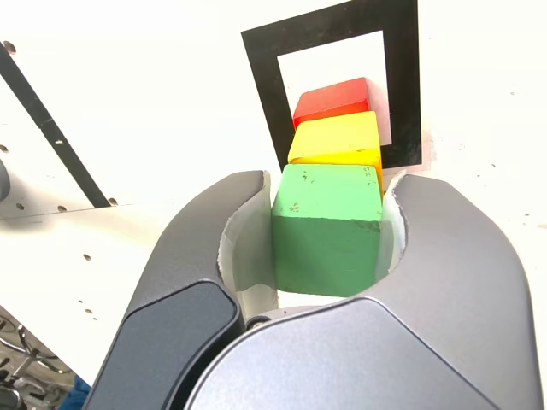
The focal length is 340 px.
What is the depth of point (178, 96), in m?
0.23
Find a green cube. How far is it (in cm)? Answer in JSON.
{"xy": [329, 231], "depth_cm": 11.0}
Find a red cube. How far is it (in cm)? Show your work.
Location: (334, 97)
Edge pixels: (294, 112), (368, 92)
Apparent span = sqrt((368 - 294)**2 + (112 - 92)**2) = 77 px
Physical span ~ 4.1 cm
Distance from the camera = focal length * physical span / apparent span = 340 * 4.1 / 77 = 18.1 cm
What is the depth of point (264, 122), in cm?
22.9
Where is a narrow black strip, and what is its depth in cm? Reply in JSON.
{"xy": [51, 137], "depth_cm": 27.5}
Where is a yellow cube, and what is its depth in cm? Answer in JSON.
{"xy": [336, 142], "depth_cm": 15.0}
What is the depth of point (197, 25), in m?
0.20
